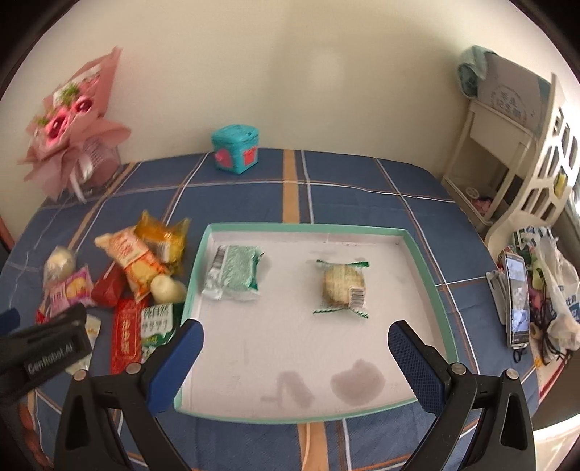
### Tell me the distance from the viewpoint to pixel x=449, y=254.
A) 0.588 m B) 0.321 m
B)

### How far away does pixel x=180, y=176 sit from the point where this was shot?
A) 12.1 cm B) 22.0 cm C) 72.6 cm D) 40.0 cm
D)

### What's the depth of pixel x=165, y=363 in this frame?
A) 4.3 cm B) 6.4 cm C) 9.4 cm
B)

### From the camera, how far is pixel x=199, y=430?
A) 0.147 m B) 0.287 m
A)

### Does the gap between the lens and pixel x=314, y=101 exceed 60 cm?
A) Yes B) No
B)

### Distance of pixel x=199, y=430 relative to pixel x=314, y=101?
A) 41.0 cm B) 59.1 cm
B)

